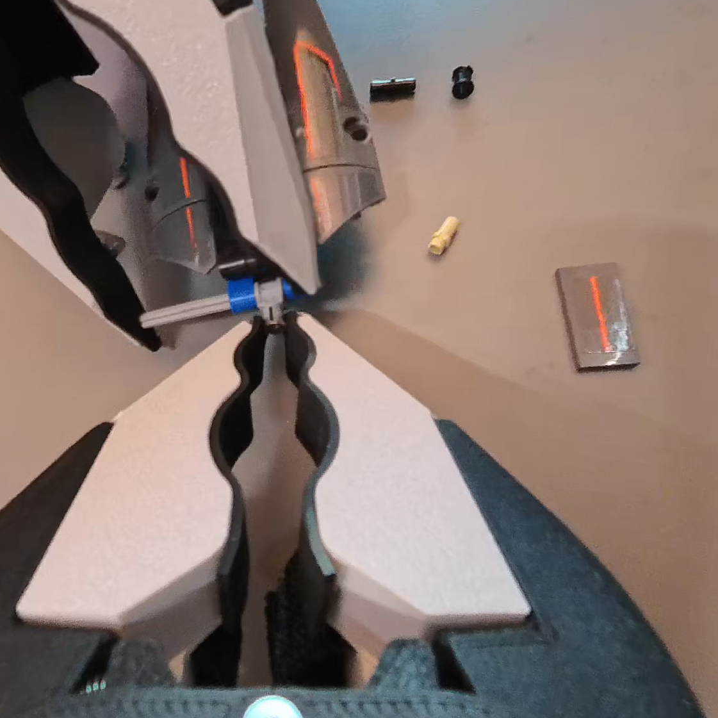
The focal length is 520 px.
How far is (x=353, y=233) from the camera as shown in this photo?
0.176 meters

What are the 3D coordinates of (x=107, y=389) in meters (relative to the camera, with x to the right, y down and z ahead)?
(-0.083, 0.010, 0.157)

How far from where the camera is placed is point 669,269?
0.565 feet

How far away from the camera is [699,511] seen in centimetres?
15.0

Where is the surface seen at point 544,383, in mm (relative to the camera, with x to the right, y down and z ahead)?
(51, 8, 160)

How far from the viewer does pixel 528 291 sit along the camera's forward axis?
17.0 cm

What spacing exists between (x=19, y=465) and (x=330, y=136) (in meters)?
0.137

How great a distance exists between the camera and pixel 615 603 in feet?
0.230

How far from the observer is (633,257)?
0.174 meters

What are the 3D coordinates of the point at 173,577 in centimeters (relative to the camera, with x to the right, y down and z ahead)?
(-2.5, 2.9, 6.3)

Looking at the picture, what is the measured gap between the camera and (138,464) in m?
0.080

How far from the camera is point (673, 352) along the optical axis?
0.164 meters

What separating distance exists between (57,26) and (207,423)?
0.121m

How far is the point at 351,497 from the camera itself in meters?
0.079
